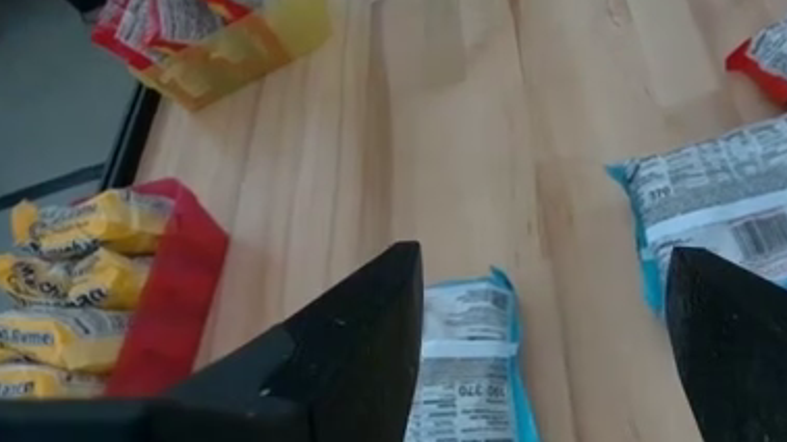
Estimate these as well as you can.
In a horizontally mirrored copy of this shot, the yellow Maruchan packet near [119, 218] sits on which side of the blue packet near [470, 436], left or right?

right

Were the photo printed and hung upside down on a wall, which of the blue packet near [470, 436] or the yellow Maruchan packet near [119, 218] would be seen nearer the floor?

the yellow Maruchan packet

